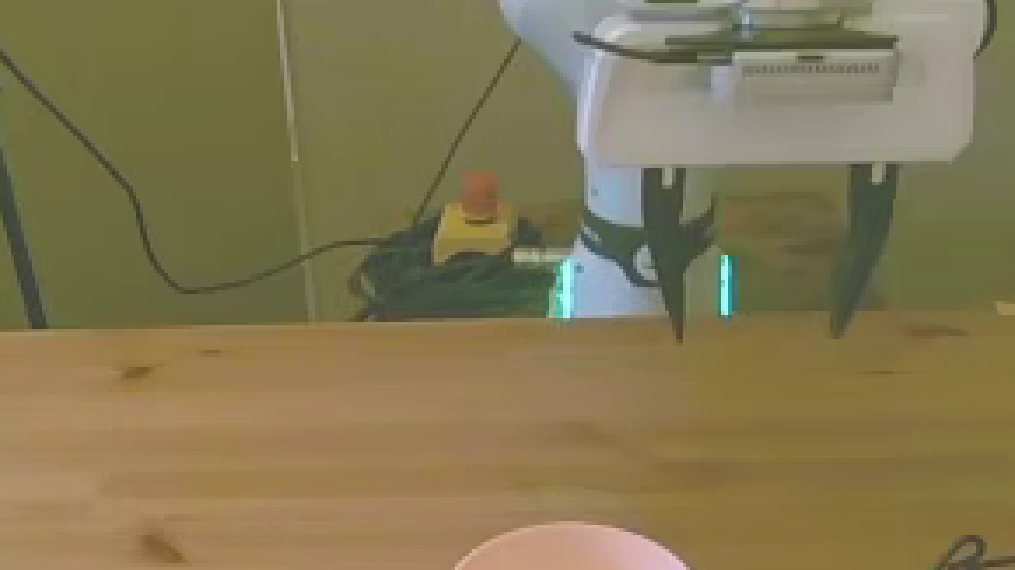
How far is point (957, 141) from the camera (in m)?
0.692
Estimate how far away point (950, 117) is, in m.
0.687
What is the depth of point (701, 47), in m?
0.672
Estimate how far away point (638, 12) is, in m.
0.656
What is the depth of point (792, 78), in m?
0.684
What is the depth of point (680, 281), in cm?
73.0
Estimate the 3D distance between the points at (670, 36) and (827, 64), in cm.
8.2
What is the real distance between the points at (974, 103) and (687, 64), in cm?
14.4
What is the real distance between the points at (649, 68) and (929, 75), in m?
0.138
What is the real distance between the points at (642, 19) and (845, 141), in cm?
12.2
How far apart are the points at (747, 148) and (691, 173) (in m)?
0.030
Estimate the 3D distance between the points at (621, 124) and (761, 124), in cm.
7.0
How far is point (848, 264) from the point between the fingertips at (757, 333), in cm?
6.1
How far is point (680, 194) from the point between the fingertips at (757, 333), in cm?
9.5
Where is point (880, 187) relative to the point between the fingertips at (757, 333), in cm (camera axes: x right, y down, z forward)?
5.3, -7.2, -4.4
